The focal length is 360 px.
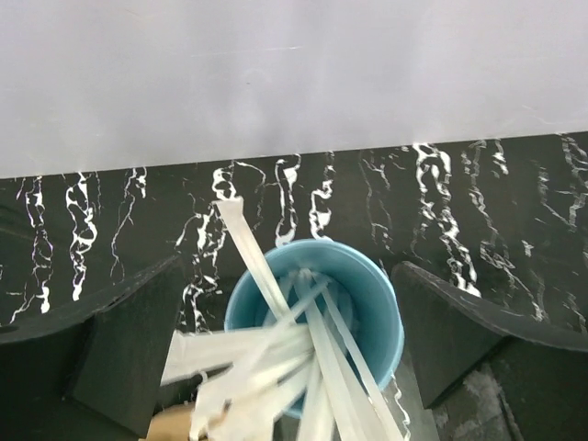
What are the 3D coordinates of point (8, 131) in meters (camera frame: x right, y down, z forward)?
(-0.252, -0.081, 0.312)

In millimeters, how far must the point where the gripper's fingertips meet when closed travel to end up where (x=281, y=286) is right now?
201

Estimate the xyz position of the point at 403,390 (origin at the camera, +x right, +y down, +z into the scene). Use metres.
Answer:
(0.106, 0.163, 0.347)

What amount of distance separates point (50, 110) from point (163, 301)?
0.253 metres

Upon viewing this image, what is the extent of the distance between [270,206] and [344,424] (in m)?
0.255

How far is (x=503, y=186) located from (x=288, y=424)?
0.341m

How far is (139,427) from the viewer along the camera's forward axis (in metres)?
0.106

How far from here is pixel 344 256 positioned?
9.50 inches

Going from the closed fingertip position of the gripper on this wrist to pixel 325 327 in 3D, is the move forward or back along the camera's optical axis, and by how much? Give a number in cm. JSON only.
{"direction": "forward", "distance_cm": 11.1}

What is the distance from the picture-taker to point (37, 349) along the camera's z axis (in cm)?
6.3

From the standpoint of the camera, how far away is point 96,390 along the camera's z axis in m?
0.082

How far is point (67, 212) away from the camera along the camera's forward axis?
393mm

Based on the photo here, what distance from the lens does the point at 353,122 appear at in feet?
1.155

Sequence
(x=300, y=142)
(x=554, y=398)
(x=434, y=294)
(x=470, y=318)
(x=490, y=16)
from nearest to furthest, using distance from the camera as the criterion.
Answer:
(x=554, y=398), (x=470, y=318), (x=434, y=294), (x=490, y=16), (x=300, y=142)

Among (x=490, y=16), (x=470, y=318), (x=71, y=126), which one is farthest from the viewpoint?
(x=71, y=126)

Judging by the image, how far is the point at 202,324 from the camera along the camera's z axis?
36.3 cm

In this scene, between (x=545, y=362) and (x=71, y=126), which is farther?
(x=71, y=126)

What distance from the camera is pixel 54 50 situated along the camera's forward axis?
8.89 inches

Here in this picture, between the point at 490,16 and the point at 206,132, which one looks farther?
the point at 206,132

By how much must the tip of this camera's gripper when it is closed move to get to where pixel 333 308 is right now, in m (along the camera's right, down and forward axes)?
(0.033, 0.050, 0.147)

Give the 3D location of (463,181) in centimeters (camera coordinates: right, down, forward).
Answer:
(19.0, -4.8, 40.3)

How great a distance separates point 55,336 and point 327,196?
344mm

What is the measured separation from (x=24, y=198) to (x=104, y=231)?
103 mm

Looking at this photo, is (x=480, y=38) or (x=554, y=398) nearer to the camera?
(x=554, y=398)

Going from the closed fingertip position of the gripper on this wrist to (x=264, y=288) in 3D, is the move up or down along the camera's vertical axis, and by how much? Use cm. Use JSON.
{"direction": "down", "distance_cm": 2.2}

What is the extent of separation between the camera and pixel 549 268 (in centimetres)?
37.8

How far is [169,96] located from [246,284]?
0.545ft
